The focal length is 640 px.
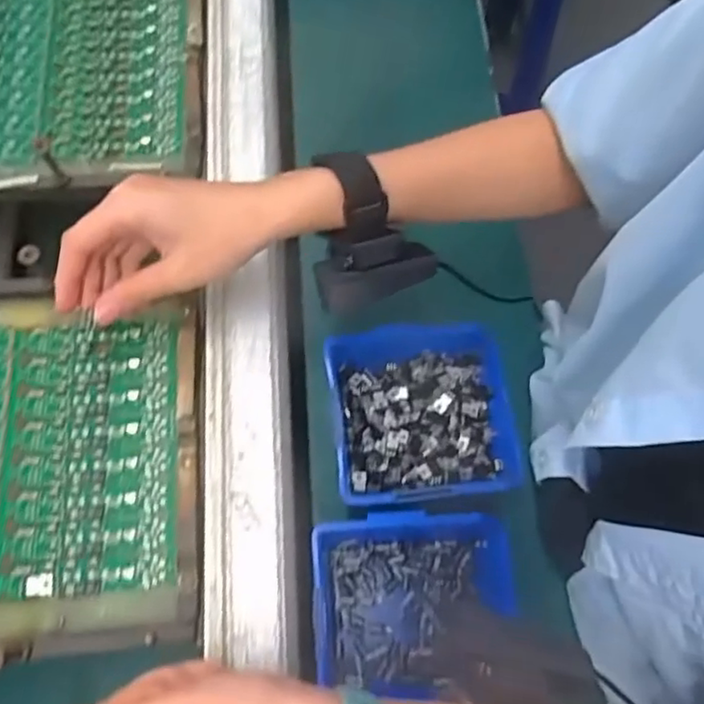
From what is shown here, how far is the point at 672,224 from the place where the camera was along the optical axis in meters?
0.30

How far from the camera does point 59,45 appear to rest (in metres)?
0.48

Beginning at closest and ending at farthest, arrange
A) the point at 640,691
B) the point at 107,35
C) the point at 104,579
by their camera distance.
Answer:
the point at 104,579 → the point at 640,691 → the point at 107,35

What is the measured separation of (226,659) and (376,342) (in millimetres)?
230

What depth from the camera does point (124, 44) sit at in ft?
1.58

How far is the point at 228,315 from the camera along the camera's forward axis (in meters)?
0.40

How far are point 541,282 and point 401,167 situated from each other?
0.40 m

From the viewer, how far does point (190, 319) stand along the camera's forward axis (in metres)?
0.40

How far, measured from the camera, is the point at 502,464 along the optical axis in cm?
46.4

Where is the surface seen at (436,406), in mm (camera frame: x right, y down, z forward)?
(65, 42, 490)

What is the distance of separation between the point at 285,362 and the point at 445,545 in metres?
0.18

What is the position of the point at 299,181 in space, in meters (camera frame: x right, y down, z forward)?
(-0.030, -0.096, 0.361)

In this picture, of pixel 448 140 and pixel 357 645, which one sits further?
pixel 357 645

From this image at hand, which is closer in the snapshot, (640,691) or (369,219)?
(369,219)

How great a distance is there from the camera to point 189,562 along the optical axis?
1.132 feet

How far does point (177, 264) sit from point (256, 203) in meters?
0.05

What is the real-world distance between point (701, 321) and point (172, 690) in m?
0.28

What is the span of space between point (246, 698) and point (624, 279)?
0.27 meters

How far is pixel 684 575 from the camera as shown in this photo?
0.29m

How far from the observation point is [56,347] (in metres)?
0.40

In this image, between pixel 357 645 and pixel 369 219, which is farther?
pixel 357 645

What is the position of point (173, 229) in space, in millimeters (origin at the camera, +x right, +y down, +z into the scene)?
(-94, -65, 338)

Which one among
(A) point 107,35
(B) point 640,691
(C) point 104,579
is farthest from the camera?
(A) point 107,35
